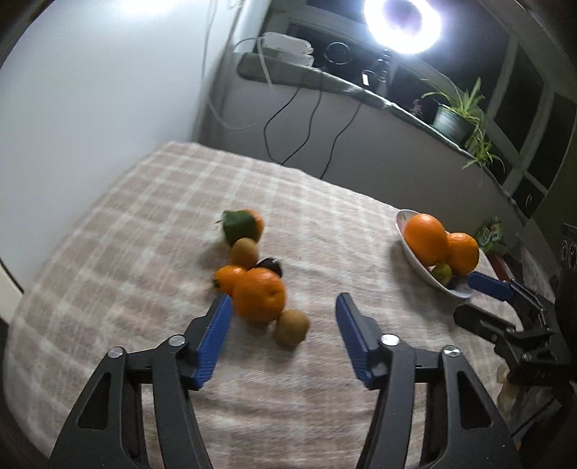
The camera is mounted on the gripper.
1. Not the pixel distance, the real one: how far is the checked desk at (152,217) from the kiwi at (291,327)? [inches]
7.0 in
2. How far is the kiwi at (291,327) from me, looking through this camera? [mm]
149 mm
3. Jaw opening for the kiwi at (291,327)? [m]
0.024 m
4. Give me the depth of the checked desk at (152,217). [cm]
20.5 cm
